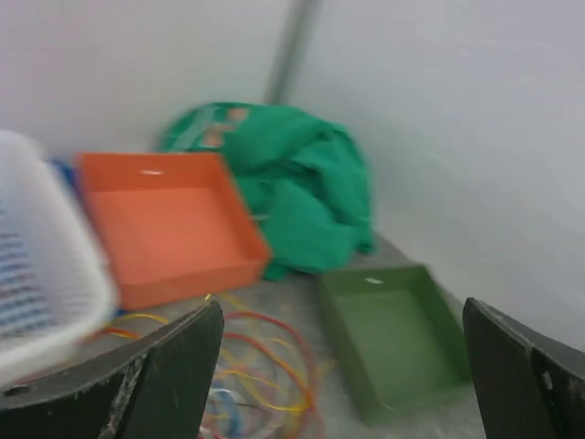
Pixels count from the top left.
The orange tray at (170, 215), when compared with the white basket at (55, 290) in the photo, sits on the right.
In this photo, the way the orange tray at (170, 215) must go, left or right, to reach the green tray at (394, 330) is right.
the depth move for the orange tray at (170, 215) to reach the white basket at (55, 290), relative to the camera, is closer
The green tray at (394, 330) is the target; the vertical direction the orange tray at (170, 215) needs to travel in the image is down.
